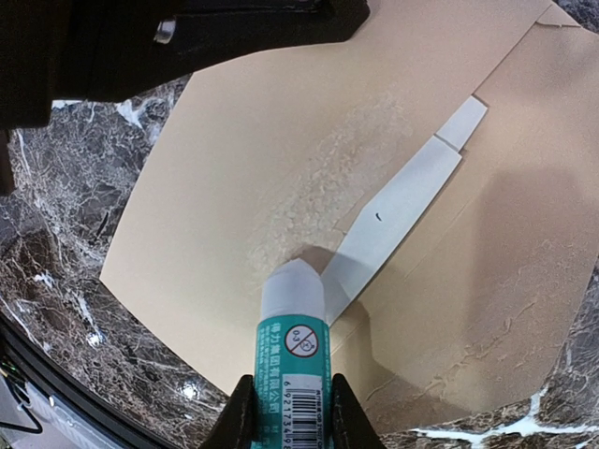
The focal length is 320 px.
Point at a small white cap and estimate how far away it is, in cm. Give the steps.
Location: (294, 290)
Edges: (263, 289), (323, 289)
Size in the image = 323 - 263 = 60 px
Physical size ≈ 1.9 cm
Depth = focal length × physical size / size in the image = 320 × 1.9 / 60 = 10.1 cm
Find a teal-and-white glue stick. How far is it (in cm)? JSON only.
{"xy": [292, 379], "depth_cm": 7.6}
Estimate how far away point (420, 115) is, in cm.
9.4
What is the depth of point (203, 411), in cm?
15.5
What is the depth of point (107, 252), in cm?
14.7
